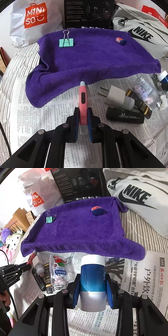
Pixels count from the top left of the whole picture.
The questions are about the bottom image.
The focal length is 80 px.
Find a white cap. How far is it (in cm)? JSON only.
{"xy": [93, 259], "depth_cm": 10.0}
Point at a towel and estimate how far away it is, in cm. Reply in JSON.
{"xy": [78, 230], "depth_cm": 21.0}
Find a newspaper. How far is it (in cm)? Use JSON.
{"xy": [149, 274], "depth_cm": 12.2}
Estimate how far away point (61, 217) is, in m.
0.265
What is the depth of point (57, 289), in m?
0.123
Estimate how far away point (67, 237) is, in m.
0.208
